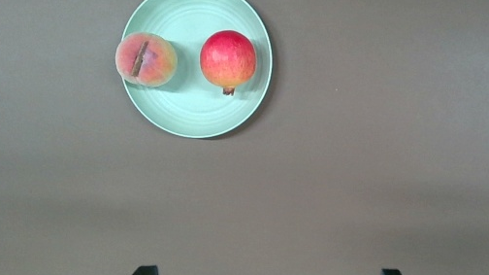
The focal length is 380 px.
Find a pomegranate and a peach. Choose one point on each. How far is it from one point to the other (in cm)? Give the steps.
Pomegranate: at (228, 60), depth ≈ 50.2 cm
Peach: at (146, 57), depth ≈ 51.3 cm
Offset across the image ≈ 11.6 cm
Depth offset = 51.3 - 50.2 = 1.1 cm
Total distance = sqrt(offset across the image^2 + depth offset^2) = sqrt(11.6^2 + 1.1^2) = 11.7 cm
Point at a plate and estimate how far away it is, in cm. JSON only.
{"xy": [184, 12], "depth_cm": 56.7}
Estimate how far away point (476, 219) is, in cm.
58.6
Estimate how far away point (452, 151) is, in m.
0.58
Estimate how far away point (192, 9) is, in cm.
56.6
